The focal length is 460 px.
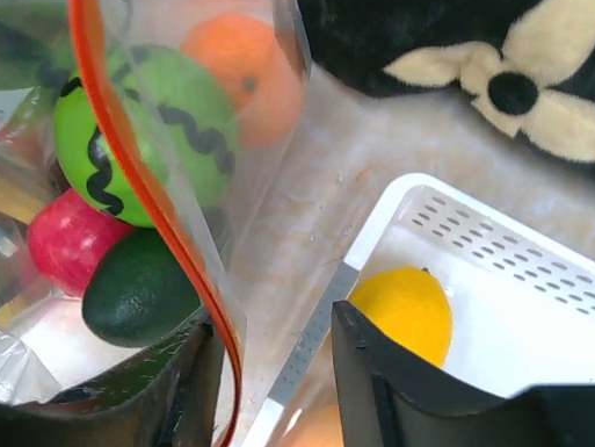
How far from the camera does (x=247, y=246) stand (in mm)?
329

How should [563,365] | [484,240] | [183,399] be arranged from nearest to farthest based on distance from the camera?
1. [183,399]
2. [484,240]
3. [563,365]

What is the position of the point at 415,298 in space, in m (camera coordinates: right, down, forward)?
(0.068, 0.043, 0.260)

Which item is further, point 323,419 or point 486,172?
point 486,172

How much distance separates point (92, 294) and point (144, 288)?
0.084 ft

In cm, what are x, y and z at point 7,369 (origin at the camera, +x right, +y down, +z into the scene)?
(-20.7, 10.4, 31.3)

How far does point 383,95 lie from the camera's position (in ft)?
1.03

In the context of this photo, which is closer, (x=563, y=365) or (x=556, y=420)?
(x=556, y=420)

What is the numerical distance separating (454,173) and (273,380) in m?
0.20

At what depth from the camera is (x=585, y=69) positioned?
241 mm

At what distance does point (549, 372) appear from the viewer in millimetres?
303

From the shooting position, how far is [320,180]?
0.34 metres

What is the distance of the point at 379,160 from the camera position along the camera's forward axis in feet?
1.11

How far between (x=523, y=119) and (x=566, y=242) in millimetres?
102

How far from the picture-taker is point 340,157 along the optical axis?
34.1 centimetres

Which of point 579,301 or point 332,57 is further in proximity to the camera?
point 332,57

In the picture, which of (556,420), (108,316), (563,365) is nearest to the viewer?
(556,420)

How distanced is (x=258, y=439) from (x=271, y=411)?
0.01 metres

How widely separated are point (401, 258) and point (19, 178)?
270mm

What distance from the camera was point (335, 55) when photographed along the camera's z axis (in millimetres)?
317

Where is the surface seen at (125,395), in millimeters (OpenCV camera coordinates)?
(-28, 28, 73)

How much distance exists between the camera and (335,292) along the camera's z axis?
0.782 feet

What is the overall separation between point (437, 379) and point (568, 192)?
0.31 meters
